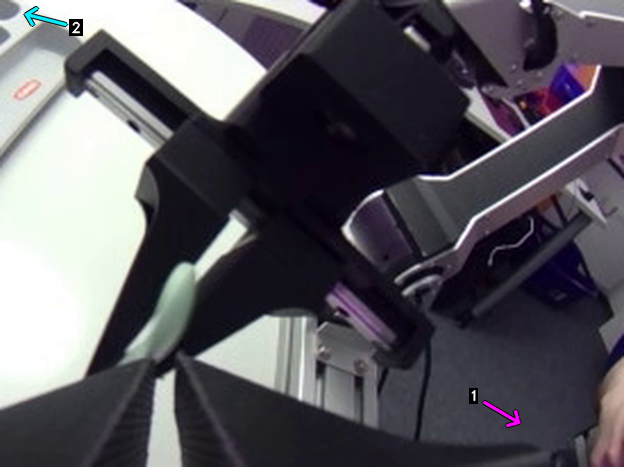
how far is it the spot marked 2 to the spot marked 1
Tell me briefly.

approx 2063 mm

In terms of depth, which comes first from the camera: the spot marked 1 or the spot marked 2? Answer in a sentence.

It looks like the spot marked 2 is nearer.

